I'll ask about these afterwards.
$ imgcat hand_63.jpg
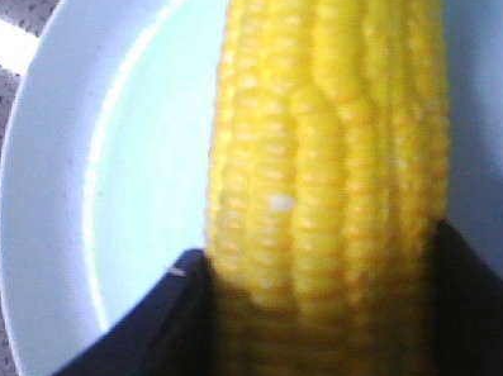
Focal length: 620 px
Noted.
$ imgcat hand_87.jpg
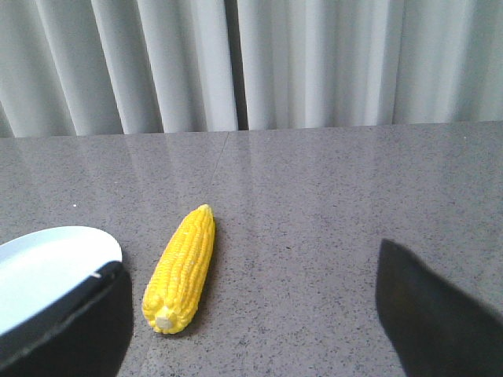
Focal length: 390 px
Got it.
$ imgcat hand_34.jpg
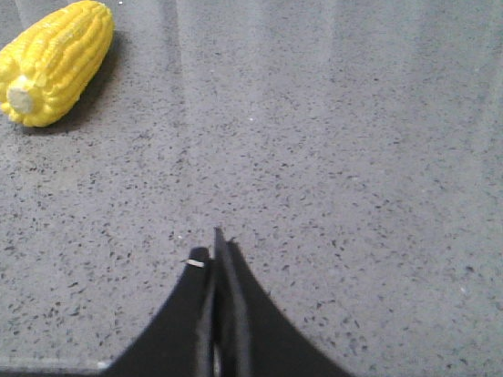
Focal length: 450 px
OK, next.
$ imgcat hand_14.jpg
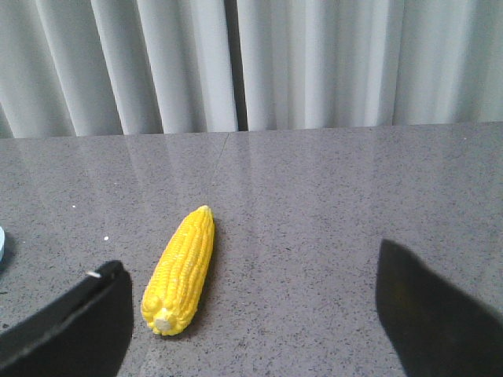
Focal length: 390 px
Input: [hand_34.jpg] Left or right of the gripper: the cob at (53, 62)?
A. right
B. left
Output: B
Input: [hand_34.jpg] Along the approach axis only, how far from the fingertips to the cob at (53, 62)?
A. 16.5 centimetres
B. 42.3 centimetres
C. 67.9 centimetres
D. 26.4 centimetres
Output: A
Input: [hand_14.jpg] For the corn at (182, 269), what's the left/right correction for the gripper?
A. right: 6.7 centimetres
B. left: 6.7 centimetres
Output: B
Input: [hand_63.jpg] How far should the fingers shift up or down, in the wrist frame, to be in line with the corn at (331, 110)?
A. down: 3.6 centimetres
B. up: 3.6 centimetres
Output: B
